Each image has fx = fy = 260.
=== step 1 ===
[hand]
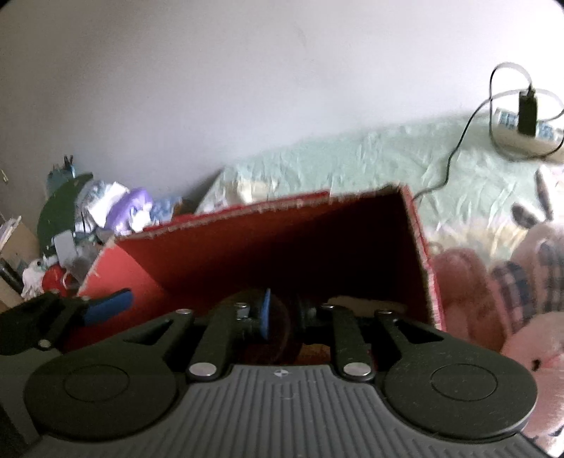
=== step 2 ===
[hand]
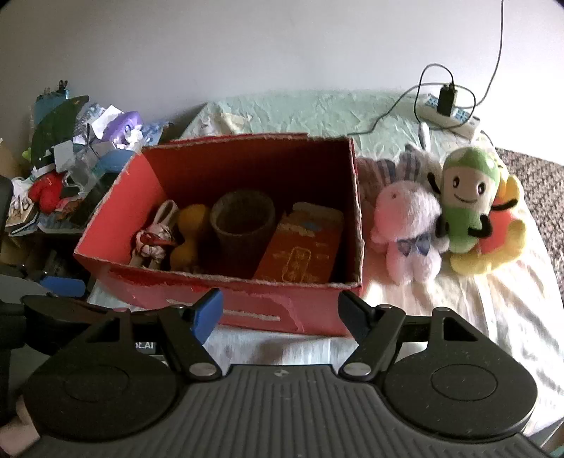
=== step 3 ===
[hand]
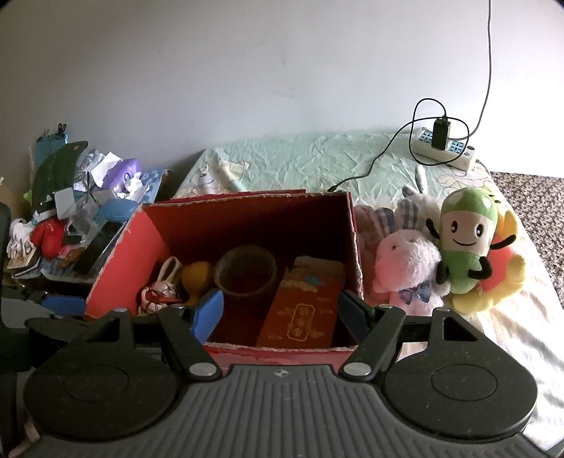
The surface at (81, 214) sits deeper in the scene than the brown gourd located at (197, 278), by 7 inches.
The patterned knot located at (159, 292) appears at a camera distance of 13 inches.
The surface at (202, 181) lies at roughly 24 inches from the camera.
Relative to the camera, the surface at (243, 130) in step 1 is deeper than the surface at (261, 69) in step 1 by 4 inches.
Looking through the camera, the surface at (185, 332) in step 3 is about 3 inches away.
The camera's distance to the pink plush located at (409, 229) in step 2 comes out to 10 inches.
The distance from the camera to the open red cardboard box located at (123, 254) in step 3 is 12 inches.
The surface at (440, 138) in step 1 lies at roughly 16 inches from the camera.
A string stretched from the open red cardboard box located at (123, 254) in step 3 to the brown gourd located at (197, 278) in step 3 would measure 4 inches.
